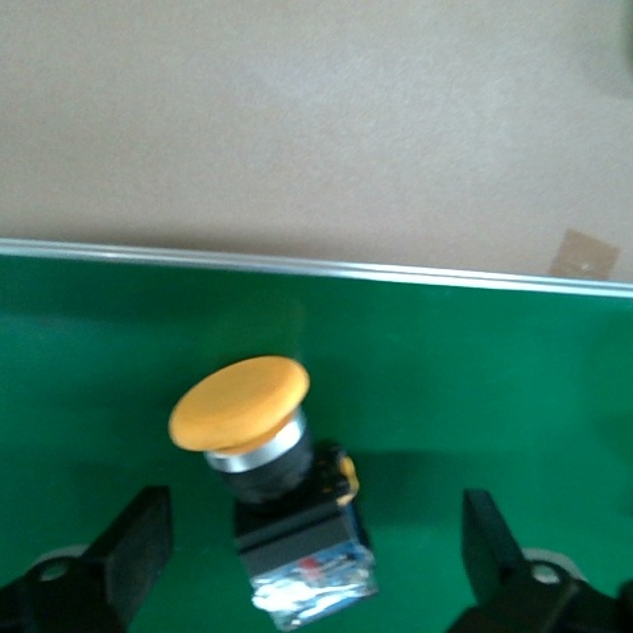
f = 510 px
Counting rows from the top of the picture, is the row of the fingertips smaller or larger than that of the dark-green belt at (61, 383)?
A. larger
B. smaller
A
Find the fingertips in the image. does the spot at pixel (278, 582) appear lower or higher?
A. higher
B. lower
B
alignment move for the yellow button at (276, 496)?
14 mm left, then 5 mm up
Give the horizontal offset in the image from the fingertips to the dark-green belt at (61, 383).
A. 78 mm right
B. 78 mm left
B
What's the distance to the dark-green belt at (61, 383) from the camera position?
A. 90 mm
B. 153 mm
B
